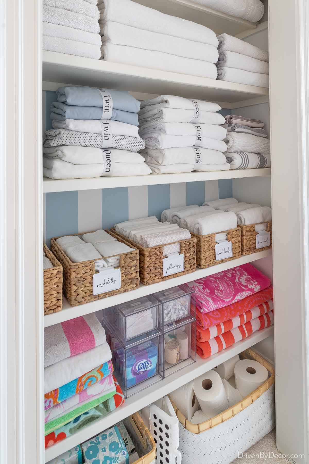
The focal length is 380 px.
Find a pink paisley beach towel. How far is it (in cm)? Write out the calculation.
Position in the image: (228, 287)
Opposite edges: (196, 297), (265, 276)
Size in pixels = √((265 - 196)² + (297 - 276)²) = 72 px
Physical size ≈ 28.7 cm
Depth = focal length · physical size / size in pixels = 380 · 28.7 / 72 = 151.5 cm
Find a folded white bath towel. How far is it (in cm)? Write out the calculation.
Position in the image: (157, 42)
Opposite edges: (101, 30), (217, 55)
Size in pixels = √((217 - 101)² + (55 - 30)²) = 119 px
Physical size ≈ 34.9 cm
Depth = focal length · physical size / size in pixels = 380 · 34.9 / 119 = 111.4 cm
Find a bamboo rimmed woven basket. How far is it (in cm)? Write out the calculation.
Position in the image: (235, 407)
Opposite edges: (189, 431), (272, 367)
Size in pixels = √((272 - 189)² + (431 - 367)²) = 105 px
Physical size ≈ 36.3 cm
Depth = focal length · physical size / size in pixels = 380 · 36.3 / 105 = 131.4 cm
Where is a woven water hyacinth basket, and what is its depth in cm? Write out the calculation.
Position in the image: (87, 271)
Opposite edges: (64, 276), (139, 270)
Size in pixels = √((139 - 64)² + (276 - 270)²) = 75 px
Physical size ≈ 20.8 cm
Depth = focal length · physical size / size in pixels = 380 · 20.8 / 75 = 105.4 cm
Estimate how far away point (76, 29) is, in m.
0.977
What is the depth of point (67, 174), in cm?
100.3
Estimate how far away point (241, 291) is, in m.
1.483
